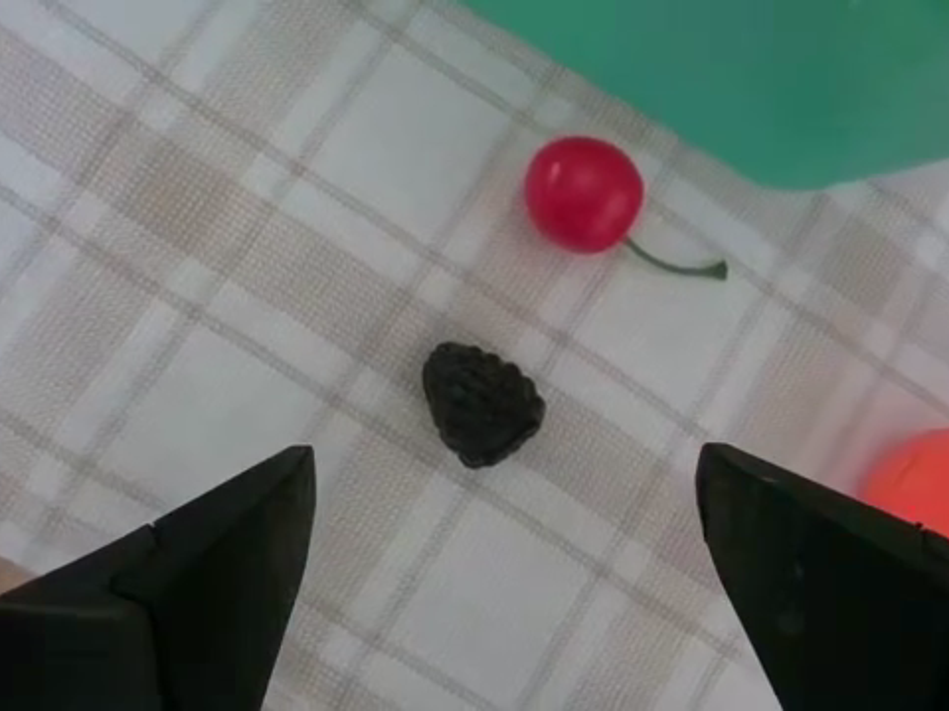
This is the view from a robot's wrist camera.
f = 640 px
jaw alignment to the shallow translucent teal plastic container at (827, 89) (meters; use signs: + is right and up): [+0.06, +0.06]
offset from gripper axis to the red cherry (meters; positive means right and up): [+0.02, +0.04]
sensor-to-small dark bumpy berry distance (meters): 0.13
fingers to the shallow translucent teal plastic container forward along the gripper's axis (meters): 0.03
